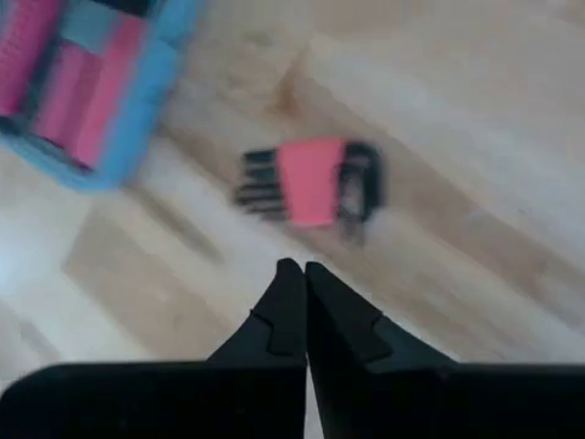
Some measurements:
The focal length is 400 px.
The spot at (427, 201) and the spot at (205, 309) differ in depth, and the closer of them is the spot at (427, 201).
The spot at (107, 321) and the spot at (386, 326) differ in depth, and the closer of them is the spot at (386, 326).
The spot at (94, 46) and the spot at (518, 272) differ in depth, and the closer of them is the spot at (518, 272).
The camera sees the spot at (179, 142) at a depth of 191 mm.
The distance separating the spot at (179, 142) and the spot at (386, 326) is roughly 150 mm.
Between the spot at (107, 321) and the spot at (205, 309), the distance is 61 mm.
